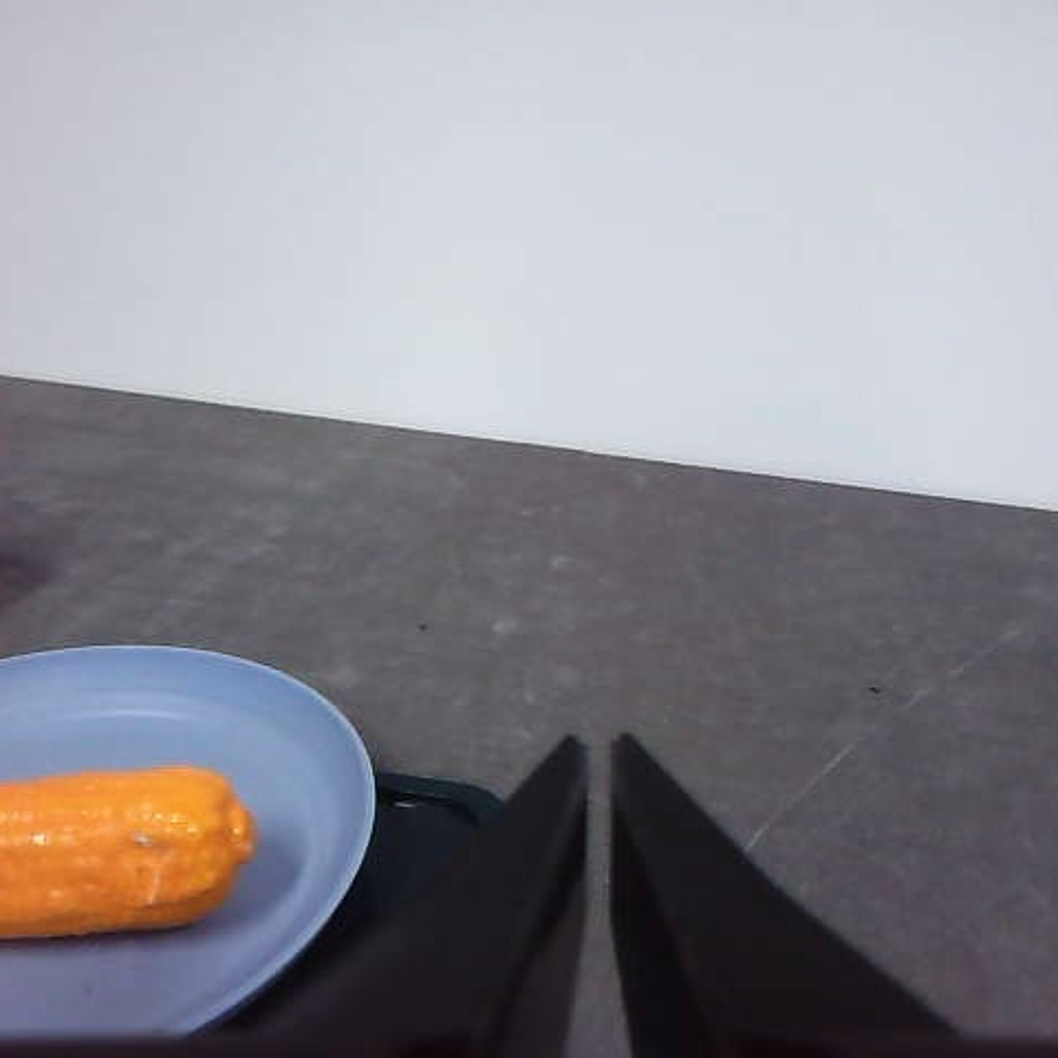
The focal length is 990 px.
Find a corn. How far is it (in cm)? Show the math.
Location: (47, 854)
Endpoints: (57, 776), (66, 934)
Size in the image = sqrt((66 - 57)**2 + (934 - 776)**2) = 158 px
True size ~ 4.5 cm
Distance from the camera = focal length * true size / size in the image = 990 * 4.5 / 158 = 28.2 cm
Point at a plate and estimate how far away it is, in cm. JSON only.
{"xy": [201, 717], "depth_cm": 39.0}
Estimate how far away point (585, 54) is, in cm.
64.9
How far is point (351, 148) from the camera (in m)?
0.690
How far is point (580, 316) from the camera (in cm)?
71.9
